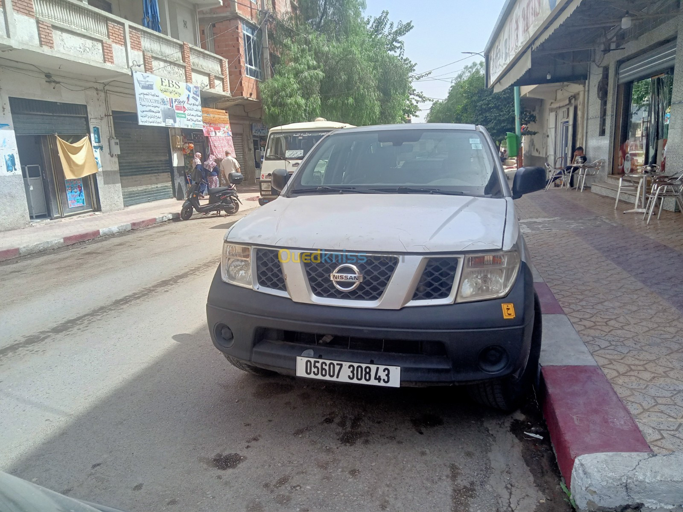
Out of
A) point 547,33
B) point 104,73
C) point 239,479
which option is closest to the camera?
point 239,479

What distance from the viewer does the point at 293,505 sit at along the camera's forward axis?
2.35 metres

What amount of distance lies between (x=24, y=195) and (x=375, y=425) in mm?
12654

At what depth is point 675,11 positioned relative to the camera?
30.1 ft

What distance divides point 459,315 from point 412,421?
2.84 ft

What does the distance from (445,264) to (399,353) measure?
0.52 metres

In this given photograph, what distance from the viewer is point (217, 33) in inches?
902

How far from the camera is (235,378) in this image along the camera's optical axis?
3.68 metres

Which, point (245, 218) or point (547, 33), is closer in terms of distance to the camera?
point (245, 218)

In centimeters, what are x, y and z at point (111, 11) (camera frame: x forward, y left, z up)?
(1747, 763, 812)

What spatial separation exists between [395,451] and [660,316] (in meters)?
2.79

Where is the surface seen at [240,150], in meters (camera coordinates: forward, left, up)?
(26.14, 5.00, 5.23)

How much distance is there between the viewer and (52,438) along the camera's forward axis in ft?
9.79

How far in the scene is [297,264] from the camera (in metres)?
2.80

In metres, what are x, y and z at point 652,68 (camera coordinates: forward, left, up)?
(11.07, -6.55, 3.94)

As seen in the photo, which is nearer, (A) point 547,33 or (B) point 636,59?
(A) point 547,33

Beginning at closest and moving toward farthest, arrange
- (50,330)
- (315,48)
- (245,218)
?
(245,218) → (50,330) → (315,48)

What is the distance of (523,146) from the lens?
34688 mm

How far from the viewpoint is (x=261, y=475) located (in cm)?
258

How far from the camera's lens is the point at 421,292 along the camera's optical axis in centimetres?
266

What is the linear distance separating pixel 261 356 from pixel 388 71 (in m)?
27.3

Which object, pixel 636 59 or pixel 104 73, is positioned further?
pixel 104 73

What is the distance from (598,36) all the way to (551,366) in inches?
497
